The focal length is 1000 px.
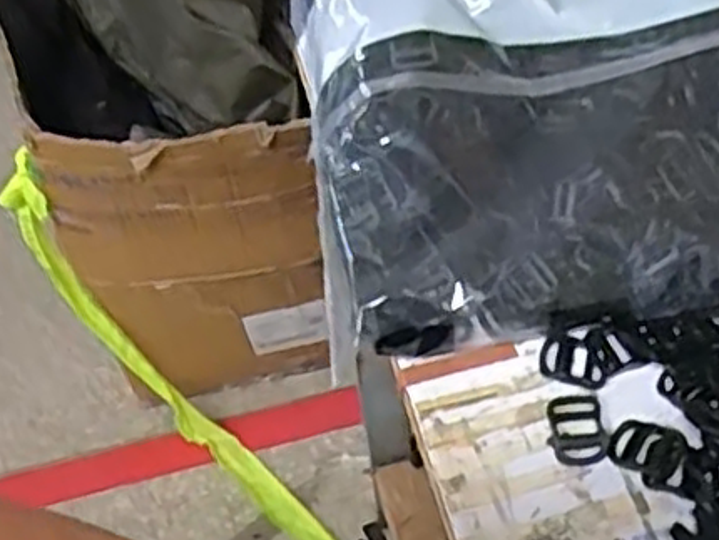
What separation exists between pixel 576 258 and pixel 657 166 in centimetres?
7.4

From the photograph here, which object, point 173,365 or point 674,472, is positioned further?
point 173,365

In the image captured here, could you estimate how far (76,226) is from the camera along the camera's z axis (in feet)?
3.353

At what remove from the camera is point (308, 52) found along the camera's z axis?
0.623m

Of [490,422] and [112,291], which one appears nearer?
[490,422]

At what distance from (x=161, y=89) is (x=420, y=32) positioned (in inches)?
23.24

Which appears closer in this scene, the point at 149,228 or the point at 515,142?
the point at 515,142

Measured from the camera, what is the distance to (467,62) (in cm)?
57.1

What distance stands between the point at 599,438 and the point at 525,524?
0.060m

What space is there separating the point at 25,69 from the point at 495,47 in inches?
23.22

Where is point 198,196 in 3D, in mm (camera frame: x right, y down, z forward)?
(-154, -70, 983)

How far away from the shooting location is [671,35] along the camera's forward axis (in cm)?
57.2

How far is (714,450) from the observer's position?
469 mm

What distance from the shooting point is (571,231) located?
52.6 centimetres

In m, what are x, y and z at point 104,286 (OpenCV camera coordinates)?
(-0.274, 0.019, 1.105)

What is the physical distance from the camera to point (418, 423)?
0.500 meters

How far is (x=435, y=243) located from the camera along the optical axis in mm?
521

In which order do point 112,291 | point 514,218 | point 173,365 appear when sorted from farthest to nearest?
point 173,365, point 112,291, point 514,218

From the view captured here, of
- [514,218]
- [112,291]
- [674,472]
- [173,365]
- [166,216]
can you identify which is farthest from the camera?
[173,365]

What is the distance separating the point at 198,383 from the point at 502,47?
0.855 meters

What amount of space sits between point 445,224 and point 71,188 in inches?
21.87

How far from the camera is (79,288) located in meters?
1.098

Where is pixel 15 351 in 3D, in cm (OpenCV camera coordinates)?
(-45.2, 10.9, 135.3)
